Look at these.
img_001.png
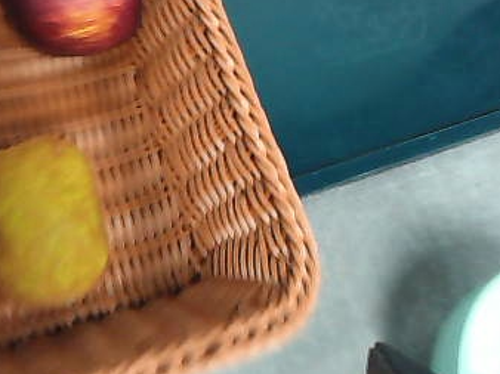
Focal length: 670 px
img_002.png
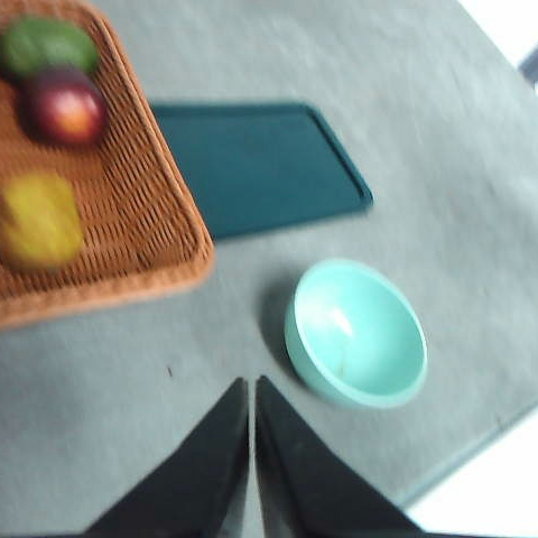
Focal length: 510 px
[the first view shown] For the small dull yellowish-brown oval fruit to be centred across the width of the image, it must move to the right.
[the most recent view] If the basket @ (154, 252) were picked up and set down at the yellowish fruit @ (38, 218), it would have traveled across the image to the left.
